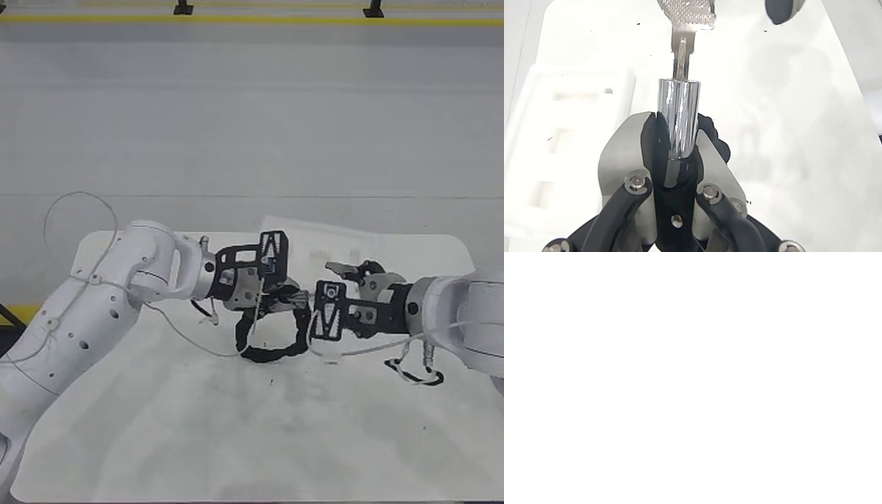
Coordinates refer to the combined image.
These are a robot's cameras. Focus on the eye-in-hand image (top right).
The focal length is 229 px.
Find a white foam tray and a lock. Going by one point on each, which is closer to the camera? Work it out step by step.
White foam tray: pixel (513, 164), depth ≈ 37.4 cm
Lock: pixel (679, 116), depth ≈ 10.5 cm
Compare the depths: 10.5 < 37.4
Answer: lock
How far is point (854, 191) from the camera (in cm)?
31.1
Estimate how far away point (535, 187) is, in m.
0.358
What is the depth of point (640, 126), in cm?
10.8
